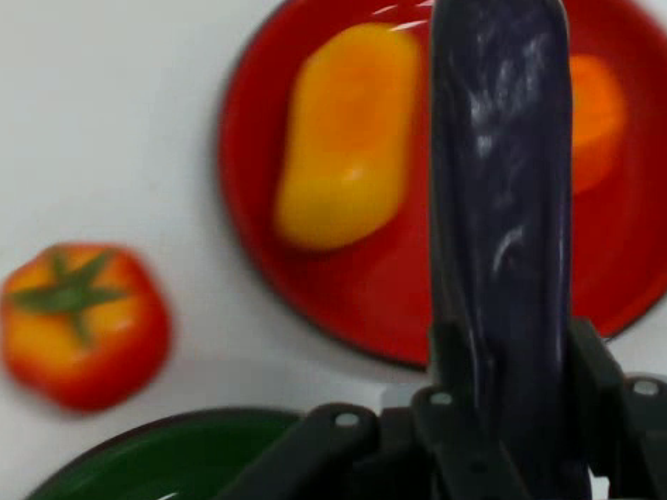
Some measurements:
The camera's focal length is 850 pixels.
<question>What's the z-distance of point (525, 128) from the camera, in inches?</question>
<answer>6.9</answer>
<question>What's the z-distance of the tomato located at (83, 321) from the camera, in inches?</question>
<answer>15.1</answer>
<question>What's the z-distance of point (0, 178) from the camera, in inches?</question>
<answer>17.9</answer>
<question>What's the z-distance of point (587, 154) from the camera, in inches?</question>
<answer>16.0</answer>
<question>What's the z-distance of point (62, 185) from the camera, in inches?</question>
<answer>17.8</answer>
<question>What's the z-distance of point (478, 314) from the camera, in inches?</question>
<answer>6.8</answer>
